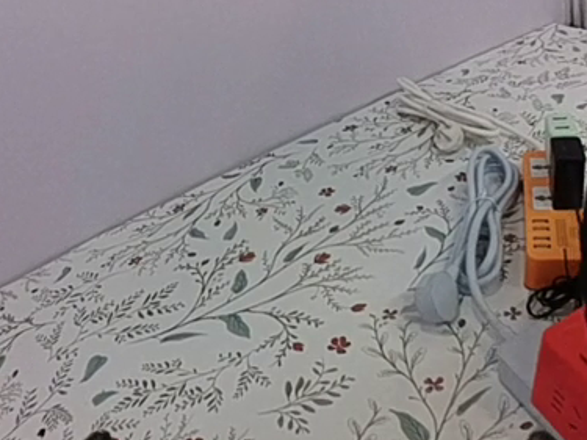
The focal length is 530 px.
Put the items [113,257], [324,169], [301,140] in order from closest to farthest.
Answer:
[113,257] < [324,169] < [301,140]

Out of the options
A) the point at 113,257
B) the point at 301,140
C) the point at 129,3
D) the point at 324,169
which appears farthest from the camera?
the point at 301,140

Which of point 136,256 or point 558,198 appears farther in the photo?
point 136,256

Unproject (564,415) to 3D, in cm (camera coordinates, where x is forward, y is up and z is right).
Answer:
(23.5, -10.1, 13.6)

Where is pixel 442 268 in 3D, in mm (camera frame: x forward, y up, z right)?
(423, -40, 121)

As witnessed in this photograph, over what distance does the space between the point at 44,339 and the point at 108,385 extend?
0.365ft

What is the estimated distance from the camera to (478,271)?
0.38 metres

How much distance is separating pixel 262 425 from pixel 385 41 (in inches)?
21.16

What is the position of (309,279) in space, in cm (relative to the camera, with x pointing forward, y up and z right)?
(45.2, -5.1, 1.3)

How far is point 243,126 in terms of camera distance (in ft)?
2.10

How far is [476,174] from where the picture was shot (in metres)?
0.47

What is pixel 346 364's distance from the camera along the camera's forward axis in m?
0.37

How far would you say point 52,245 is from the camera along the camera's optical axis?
22.76 inches

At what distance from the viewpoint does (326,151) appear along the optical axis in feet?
2.08

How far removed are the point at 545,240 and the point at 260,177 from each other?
341mm

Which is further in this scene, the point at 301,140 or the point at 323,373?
the point at 301,140

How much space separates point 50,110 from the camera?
520 mm

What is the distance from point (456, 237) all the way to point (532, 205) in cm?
6.9

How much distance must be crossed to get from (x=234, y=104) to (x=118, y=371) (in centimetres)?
34.4

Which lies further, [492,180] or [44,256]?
[44,256]

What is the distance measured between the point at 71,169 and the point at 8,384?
0.24 meters

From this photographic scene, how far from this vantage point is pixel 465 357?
1.130ft

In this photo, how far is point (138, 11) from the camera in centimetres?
52.3
